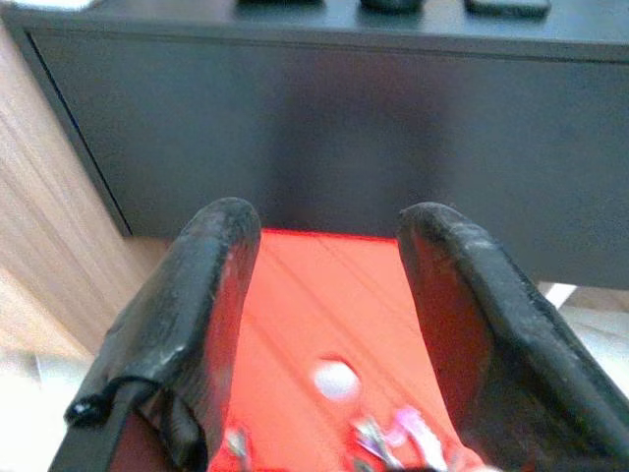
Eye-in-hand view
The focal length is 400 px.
Input: please estimate depth for the point at (382, 15)
Spell it out.
Output: three hundred ninety millimetres
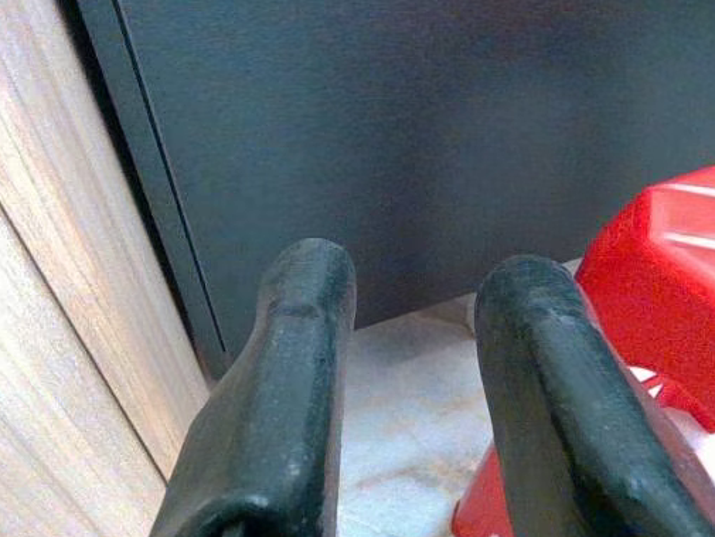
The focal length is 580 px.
Input: please estimate depth for the point at (268, 360)
Spell it out.
Output: sixty-six millimetres
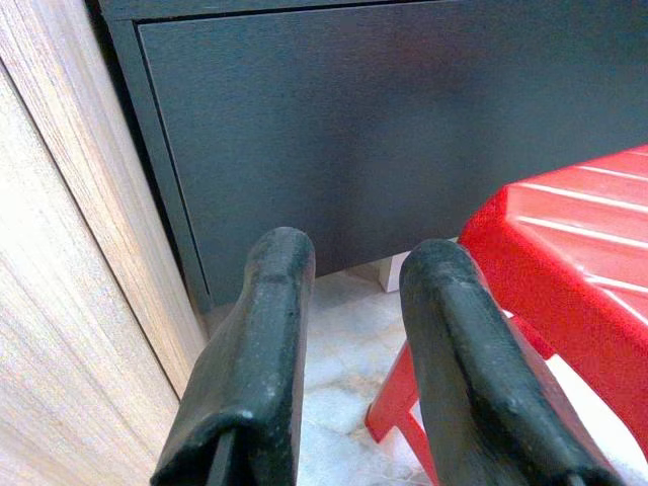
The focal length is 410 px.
Input: please estimate depth for the point at (173, 49)
Spell it out.
Output: three hundred sixteen millimetres
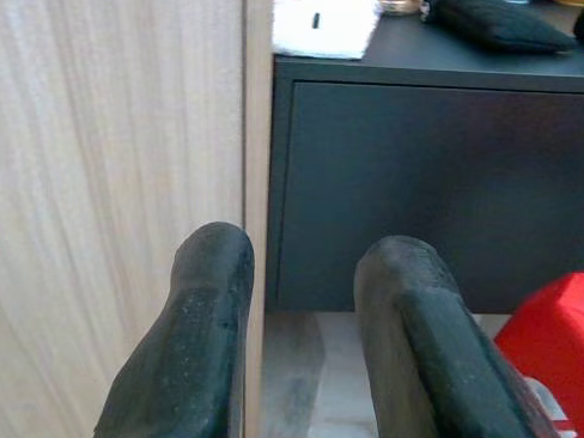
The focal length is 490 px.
Input: please estimate depth for the point at (60, 220)
Spell it out.
Output: three hundred sixty-two millimetres
